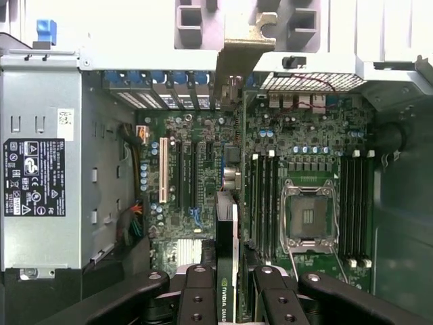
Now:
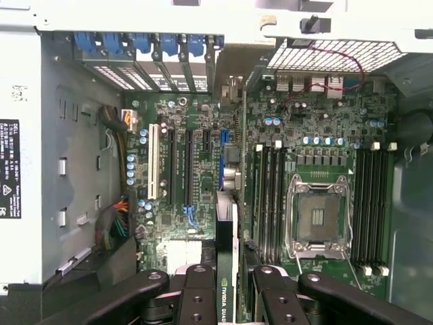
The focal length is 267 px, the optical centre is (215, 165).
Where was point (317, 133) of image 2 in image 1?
[306, 143]
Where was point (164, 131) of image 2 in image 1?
[172, 143]
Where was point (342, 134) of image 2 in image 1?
[328, 143]
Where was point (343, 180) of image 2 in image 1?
[329, 183]
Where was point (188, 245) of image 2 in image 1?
[194, 243]
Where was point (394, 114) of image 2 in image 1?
[371, 126]
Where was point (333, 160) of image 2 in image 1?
[320, 166]
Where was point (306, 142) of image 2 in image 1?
[296, 151]
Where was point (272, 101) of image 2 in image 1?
[265, 116]
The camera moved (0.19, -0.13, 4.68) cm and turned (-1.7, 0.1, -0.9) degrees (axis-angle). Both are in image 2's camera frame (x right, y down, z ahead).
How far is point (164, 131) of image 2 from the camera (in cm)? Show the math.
Same point in image 1: (172, 143)
Lens distortion: small
Without the rotation = (172, 143) rotated by (1.7, -0.1, 0.9) degrees = (172, 134)
Parallax in x = 172 - 164 = 8 px, too small to triangulate
Depth by eye ≈ 30.7 cm
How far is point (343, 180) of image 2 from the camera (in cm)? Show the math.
Same point in image 1: (329, 183)
Lens distortion: small
Without the rotation = (329, 183) rotated by (1.7, -0.1, 0.9) degrees = (328, 177)
Parallax in x = 328 - 343 = -15 px
Pixels from centre = 328 - 215 = 113 px
Depth = (focal length · move right - pixels from centre · move ahead) / parallax = (267 · 0.19 - 113 · 4.68) / (-15) = (50.73 - 528.84) / (-15) = -478.11 / (-15) = 31.9 cm
